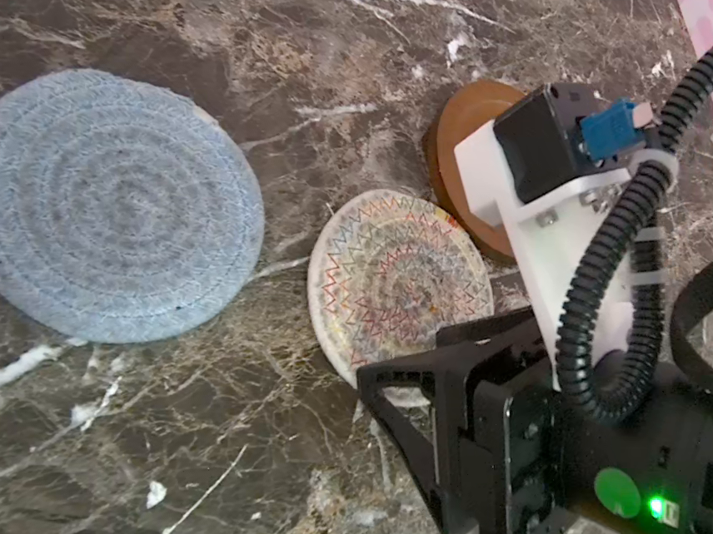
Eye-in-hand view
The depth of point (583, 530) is 30.5 centimeters.
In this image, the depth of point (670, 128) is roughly 15.3 centimeters.
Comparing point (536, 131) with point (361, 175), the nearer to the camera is point (536, 131).
